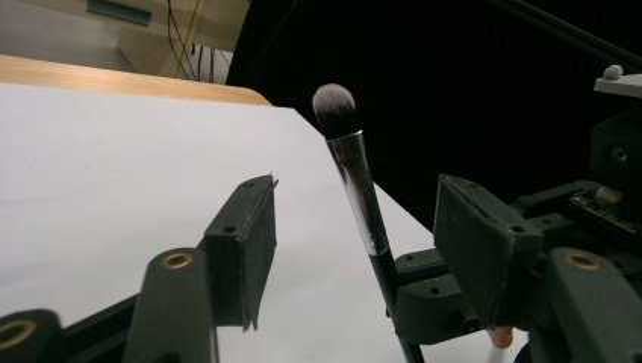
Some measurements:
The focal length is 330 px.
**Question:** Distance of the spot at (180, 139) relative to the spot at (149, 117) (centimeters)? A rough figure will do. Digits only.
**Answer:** 5

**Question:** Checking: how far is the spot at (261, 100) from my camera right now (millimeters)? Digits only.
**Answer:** 604

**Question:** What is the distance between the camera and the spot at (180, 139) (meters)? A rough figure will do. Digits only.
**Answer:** 0.35

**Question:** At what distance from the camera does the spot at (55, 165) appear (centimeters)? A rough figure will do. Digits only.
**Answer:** 25

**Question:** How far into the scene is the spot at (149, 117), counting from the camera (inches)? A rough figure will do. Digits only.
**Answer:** 14

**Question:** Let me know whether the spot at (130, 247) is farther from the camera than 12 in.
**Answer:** no

